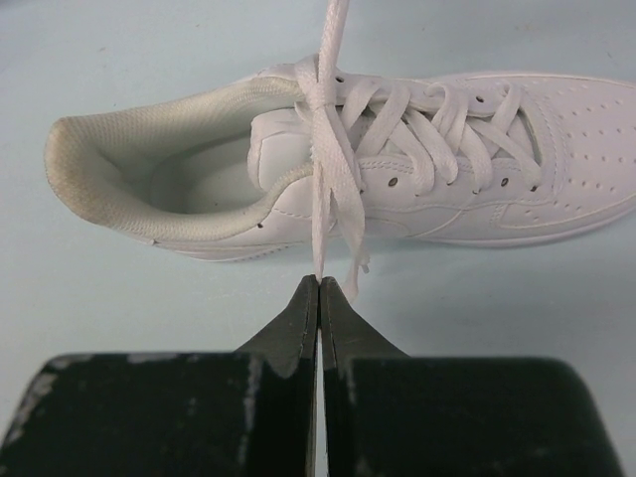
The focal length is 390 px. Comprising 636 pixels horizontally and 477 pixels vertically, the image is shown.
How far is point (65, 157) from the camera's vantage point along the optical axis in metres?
0.15

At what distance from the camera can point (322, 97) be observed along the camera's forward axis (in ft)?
0.43

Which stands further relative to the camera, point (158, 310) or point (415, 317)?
point (158, 310)

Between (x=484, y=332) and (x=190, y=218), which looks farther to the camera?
(x=484, y=332)

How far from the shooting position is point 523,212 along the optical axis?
170 mm

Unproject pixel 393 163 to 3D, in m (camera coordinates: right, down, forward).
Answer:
(0.026, -0.028, 0.142)

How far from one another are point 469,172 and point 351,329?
9.0cm

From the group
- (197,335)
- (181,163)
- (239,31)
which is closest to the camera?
(181,163)

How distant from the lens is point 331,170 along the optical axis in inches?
5.21

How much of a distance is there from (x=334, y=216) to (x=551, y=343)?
0.510 feet

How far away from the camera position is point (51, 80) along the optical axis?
29.8 centimetres

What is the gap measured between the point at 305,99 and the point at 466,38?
16.8 cm

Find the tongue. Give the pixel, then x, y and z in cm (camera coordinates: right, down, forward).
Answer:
(280, 147), at (-1.6, -3.5, 14.5)

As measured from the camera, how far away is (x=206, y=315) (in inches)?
9.77

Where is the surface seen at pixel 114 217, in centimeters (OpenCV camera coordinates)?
(-8.5, -1.0, 15.7)

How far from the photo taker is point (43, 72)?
30.0 cm

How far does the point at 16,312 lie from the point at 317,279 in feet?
0.83

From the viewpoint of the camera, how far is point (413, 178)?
0.473 feet
